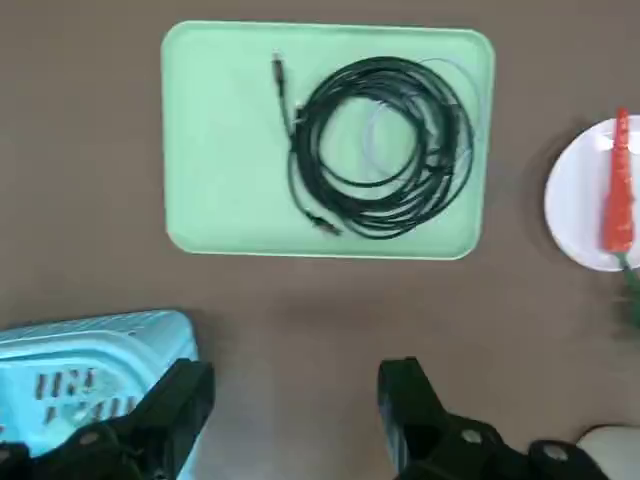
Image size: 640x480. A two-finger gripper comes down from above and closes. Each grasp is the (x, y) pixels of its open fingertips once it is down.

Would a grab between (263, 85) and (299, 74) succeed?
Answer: Yes

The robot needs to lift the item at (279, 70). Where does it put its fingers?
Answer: [[268, 84], [294, 80]]

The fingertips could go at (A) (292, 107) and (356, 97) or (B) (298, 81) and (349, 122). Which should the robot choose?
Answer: B

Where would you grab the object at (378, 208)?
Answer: [[396, 172], [426, 228]]

